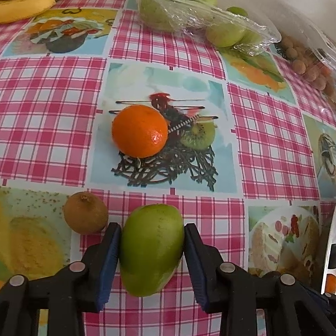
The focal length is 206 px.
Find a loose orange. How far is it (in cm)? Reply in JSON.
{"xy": [140, 131], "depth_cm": 12.4}
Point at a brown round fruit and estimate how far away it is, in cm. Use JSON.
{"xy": [86, 212], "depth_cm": 10.9}
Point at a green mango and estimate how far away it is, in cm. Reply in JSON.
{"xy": [150, 259], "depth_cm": 9.7}
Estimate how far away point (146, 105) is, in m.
0.164
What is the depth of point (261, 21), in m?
0.199
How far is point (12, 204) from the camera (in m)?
0.119
